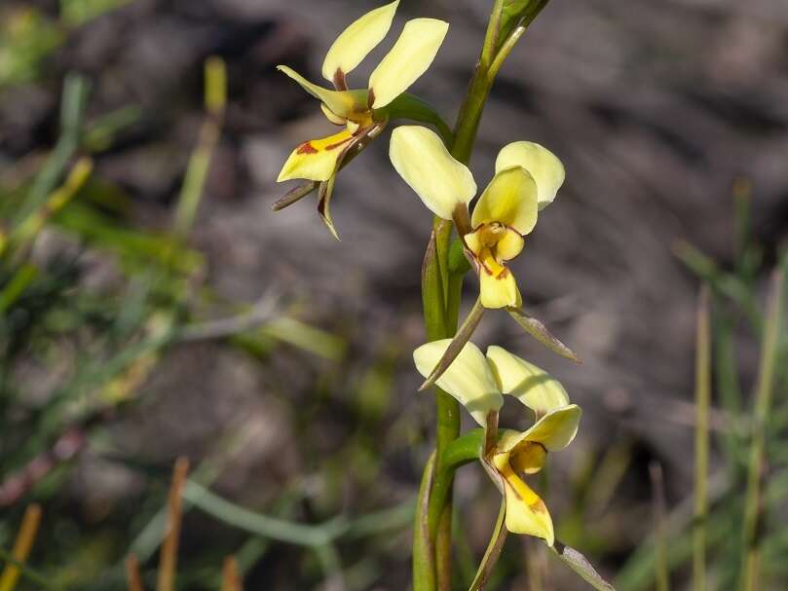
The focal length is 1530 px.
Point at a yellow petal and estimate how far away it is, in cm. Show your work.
Position in the image: (431, 169)
Edges: (395, 129), (464, 206)
Size in the image = sqrt((464 - 395)**2 + (206 - 129)**2) = 103 px
Physical size ~ 1.2 cm
Distance from the camera = focal length * physical size / size in the image = 1530 * 1.2 / 103 = 17.8 cm
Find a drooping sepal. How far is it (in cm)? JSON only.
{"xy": [485, 563], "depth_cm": 18.9}
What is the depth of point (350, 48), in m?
0.197
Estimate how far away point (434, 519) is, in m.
0.196
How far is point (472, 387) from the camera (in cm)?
19.2
